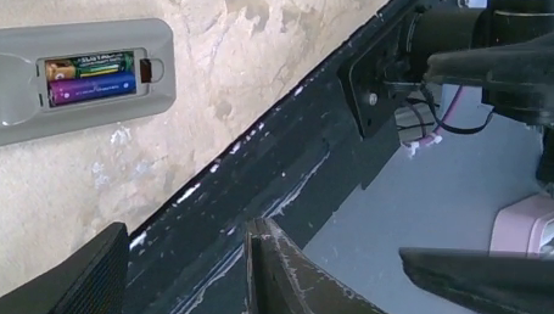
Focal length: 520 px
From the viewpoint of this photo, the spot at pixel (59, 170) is 9.8 in away.
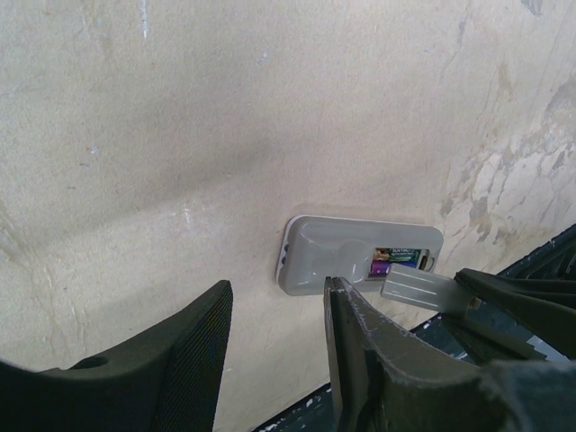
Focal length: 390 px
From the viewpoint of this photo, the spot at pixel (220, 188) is 8.0 in away.
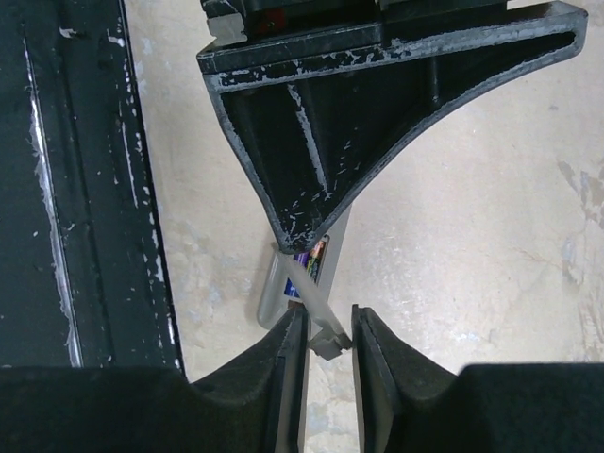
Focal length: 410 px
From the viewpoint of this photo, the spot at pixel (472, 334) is 13.6 in away.
